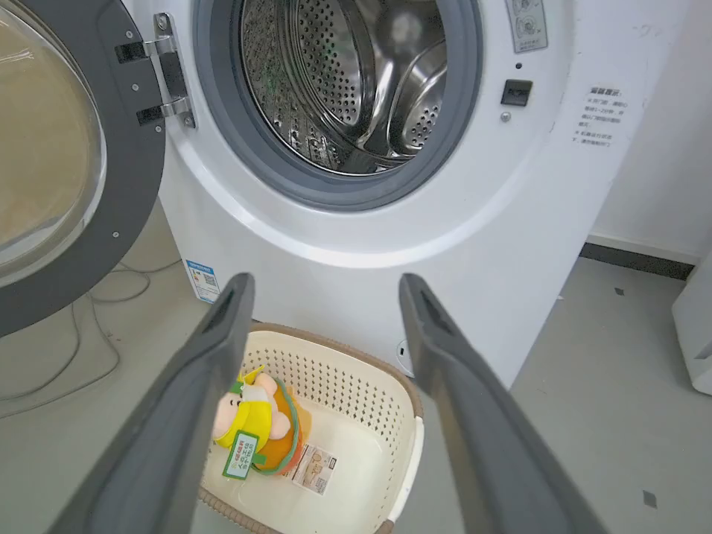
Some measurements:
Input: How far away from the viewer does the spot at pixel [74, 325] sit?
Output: That's 73.5 cm.
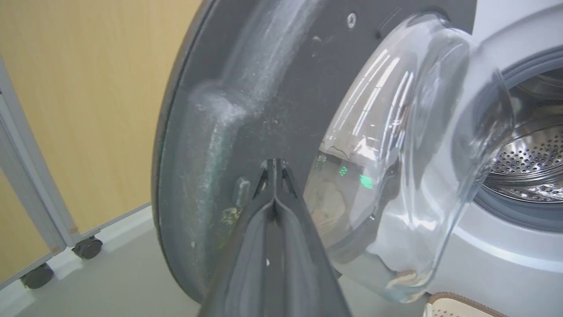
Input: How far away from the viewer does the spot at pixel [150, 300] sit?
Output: That's 55.3 cm.
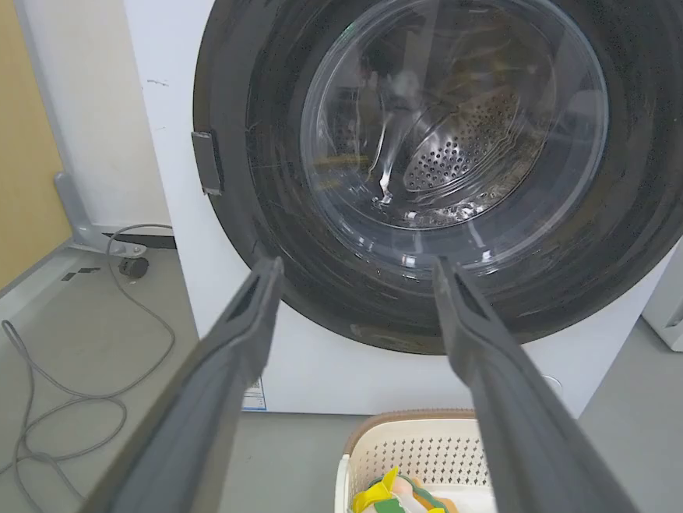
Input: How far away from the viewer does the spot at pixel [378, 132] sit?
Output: That's 41.4 cm.
